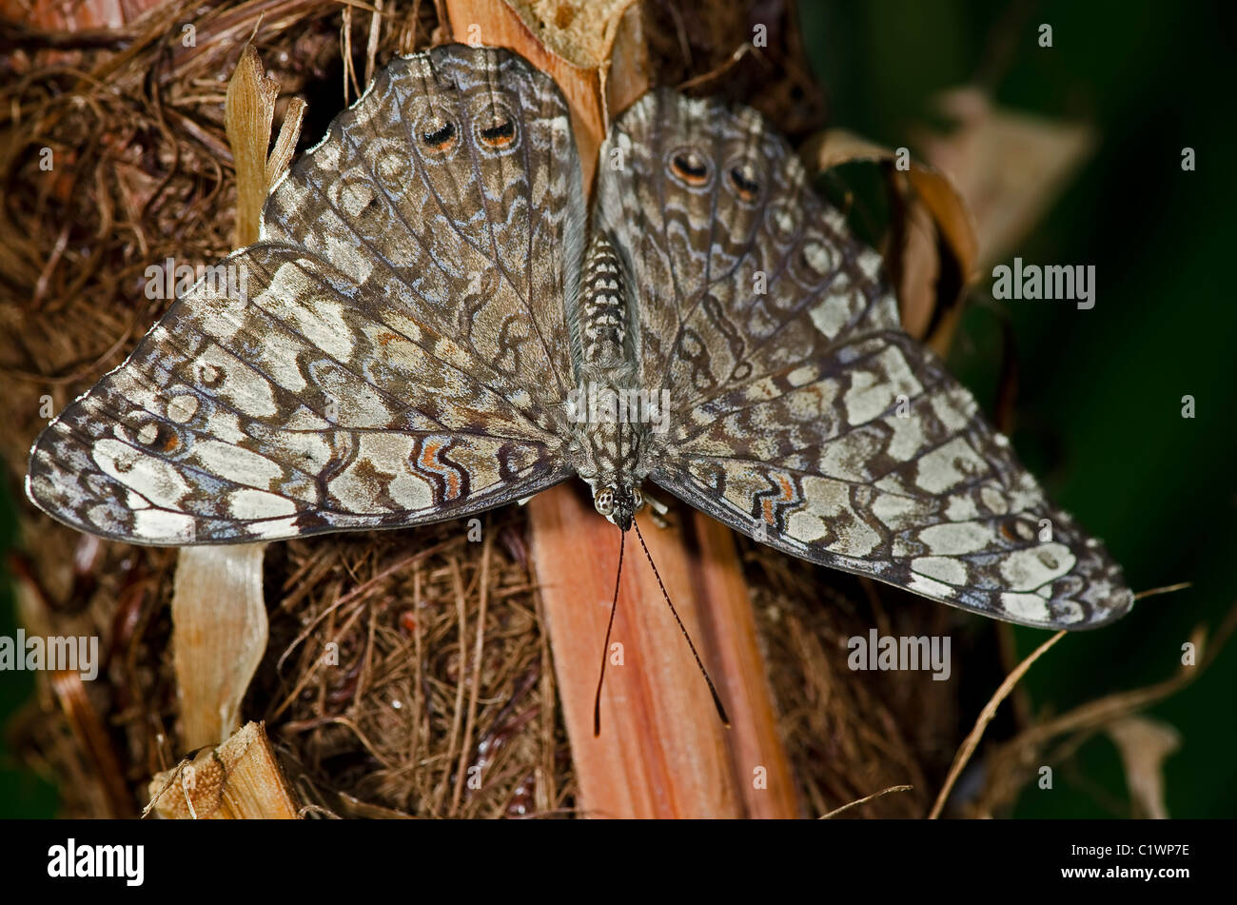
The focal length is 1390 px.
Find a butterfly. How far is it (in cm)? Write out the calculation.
Pixel: (560, 358)
Opposite edges: (167, 313), (1117, 565)
Size in the image = √((1117 − 167)² + (565 − 313)²) = 983 px
Actual size ≈ 5.9 cm
Depth = focal length × actual size / size in the image = 1390 × 5.9 / 983 = 8.3 cm
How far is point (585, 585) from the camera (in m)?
0.08
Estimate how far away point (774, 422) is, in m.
0.09
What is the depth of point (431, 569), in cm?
8.4
